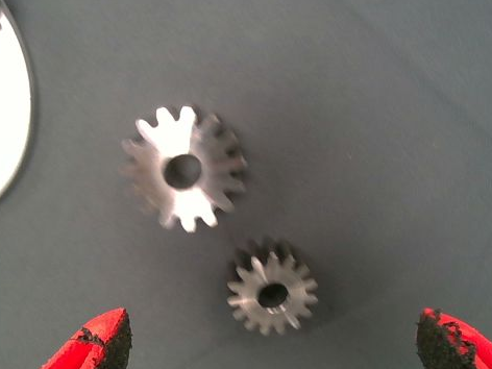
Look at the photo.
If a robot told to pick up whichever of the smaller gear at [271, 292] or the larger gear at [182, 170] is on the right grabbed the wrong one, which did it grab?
the larger gear

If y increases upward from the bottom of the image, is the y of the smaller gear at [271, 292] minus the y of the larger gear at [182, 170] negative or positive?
negative

